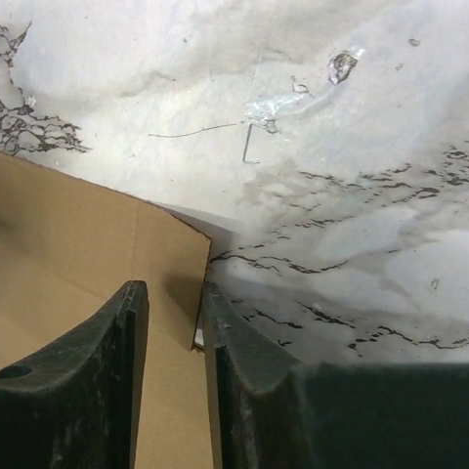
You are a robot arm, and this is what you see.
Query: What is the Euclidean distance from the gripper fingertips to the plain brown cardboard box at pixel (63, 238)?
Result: about 7.1 centimeters
